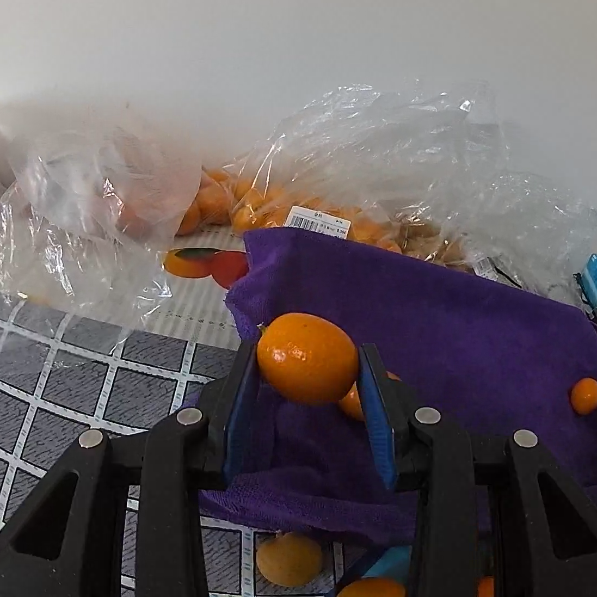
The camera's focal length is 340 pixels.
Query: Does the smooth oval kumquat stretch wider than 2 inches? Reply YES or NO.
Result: NO
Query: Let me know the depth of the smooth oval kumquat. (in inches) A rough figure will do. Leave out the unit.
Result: 4
